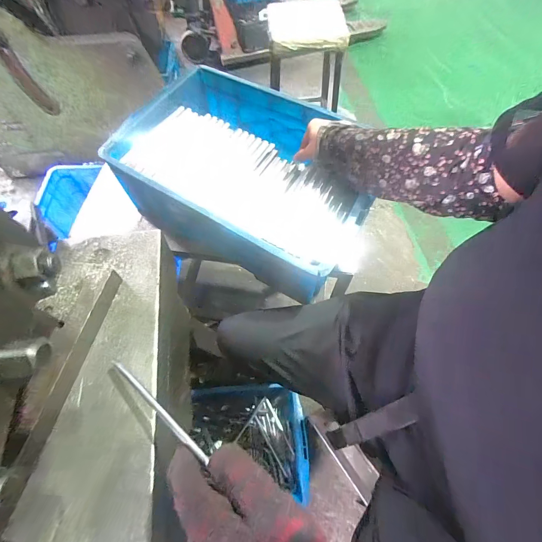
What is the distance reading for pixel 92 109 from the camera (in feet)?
4.163

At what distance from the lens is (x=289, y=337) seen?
0.484m

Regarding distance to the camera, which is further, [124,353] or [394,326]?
[394,326]

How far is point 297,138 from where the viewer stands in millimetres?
649

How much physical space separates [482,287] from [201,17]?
2100mm

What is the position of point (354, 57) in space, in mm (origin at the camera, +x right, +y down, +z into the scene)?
(530, -1359, 1943)

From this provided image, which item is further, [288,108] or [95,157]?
[95,157]

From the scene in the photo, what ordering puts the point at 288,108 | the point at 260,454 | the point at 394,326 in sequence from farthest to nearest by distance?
the point at 260,454, the point at 288,108, the point at 394,326

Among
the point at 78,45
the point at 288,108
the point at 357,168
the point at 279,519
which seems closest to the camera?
the point at 279,519

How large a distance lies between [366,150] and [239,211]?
0.946ft

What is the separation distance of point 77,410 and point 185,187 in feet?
1.627

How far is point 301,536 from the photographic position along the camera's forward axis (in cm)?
18.4

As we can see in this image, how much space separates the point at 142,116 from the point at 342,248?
1.498ft

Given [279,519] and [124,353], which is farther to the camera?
[124,353]

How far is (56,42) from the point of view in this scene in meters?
1.080

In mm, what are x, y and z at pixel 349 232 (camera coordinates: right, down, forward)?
(152, -74, 590)

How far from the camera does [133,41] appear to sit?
110.7cm

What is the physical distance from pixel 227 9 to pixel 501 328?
2.125 metres

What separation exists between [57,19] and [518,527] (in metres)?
1.584

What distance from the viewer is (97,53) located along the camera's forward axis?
1112 mm

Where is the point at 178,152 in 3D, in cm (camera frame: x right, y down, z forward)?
(-20.6, -26.3, 67.6)

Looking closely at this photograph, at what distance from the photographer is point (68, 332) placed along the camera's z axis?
32.9cm

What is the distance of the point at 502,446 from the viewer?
205 millimetres
